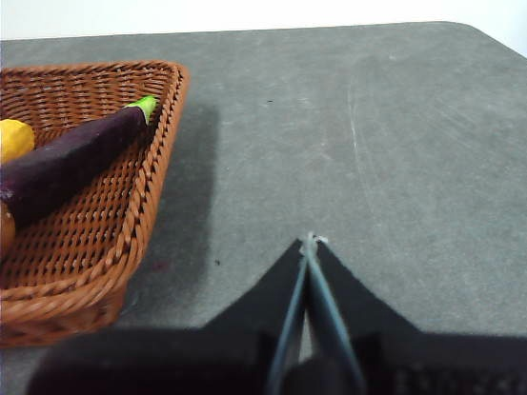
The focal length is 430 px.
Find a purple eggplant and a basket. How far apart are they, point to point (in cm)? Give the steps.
Purple eggplant: at (71, 164), depth ≈ 30.1 cm
Basket: at (91, 214), depth ≈ 30.5 cm
Difference across the image ≈ 3.7 cm
Depth difference = 30.5 - 30.1 = 0.4 cm
Straight-line distance = √(difference across the image² + depth difference²) = √(3.7² + 0.4²) = 3.7 cm
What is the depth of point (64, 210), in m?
0.308
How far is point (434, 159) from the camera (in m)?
0.391
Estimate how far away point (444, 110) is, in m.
0.471
